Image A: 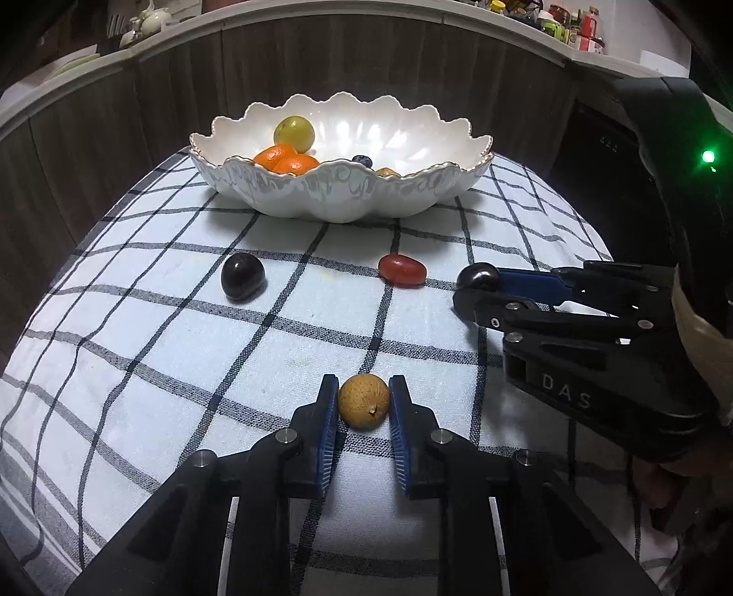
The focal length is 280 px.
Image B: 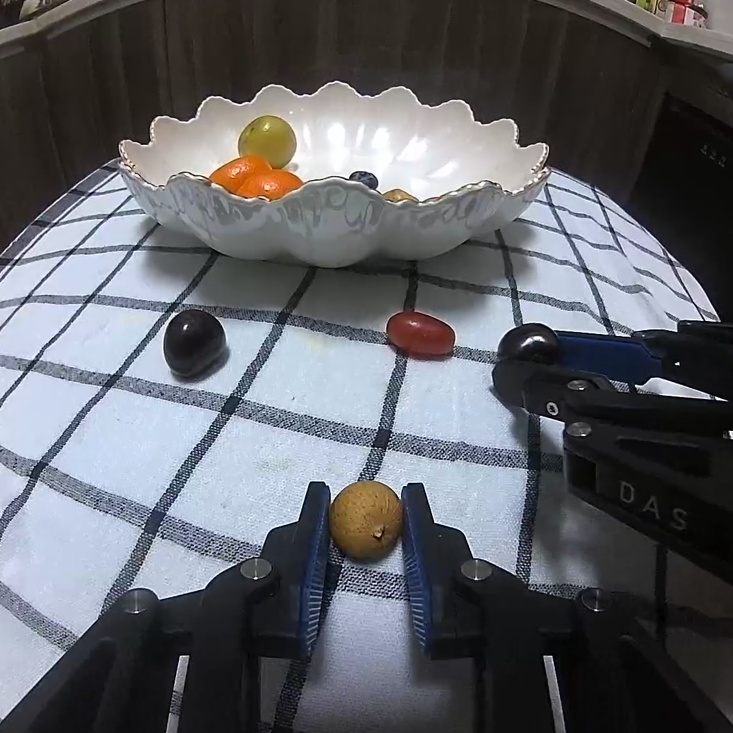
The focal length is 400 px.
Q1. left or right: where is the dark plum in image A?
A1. right

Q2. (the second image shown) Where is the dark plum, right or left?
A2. right

